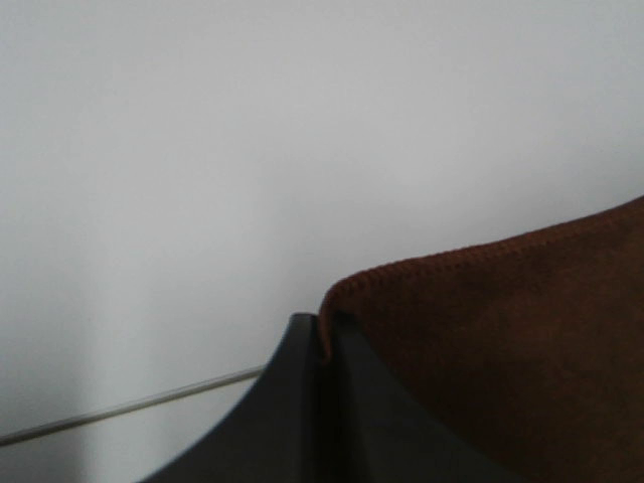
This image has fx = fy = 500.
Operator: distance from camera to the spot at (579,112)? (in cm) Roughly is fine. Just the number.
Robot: 31
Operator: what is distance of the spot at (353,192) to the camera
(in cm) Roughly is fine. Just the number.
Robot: 28
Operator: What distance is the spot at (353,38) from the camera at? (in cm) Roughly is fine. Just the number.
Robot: 36
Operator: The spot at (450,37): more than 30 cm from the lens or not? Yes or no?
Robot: yes
